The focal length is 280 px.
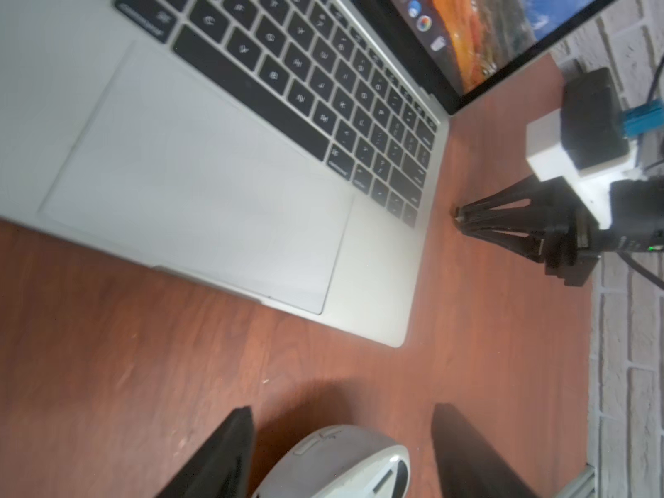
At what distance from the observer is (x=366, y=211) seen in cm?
21.5

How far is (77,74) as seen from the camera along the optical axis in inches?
4.99

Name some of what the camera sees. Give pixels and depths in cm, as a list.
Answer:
- light-grey mouse (331,466): 14.5 cm

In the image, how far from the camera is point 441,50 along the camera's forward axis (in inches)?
9.26

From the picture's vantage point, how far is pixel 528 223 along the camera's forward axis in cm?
24.5

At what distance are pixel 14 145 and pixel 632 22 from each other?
769 mm

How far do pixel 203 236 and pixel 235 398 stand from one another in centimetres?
8.6

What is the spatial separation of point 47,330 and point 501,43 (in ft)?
1.094

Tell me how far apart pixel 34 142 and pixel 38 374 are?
0.087 meters

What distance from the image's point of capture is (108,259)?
131 millimetres

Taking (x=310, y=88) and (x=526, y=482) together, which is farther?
(x=526, y=482)

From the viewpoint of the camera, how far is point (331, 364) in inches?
7.72

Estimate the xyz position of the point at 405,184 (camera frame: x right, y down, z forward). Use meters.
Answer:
(0.065, -0.052, 0.241)

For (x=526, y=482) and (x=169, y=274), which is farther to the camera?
(x=526, y=482)

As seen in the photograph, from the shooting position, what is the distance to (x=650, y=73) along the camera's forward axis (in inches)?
20.13

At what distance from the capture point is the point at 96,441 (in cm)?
12.5

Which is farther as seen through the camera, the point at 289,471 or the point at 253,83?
the point at 253,83

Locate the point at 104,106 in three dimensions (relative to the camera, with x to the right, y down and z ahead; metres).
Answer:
(-0.101, -0.060, 0.131)
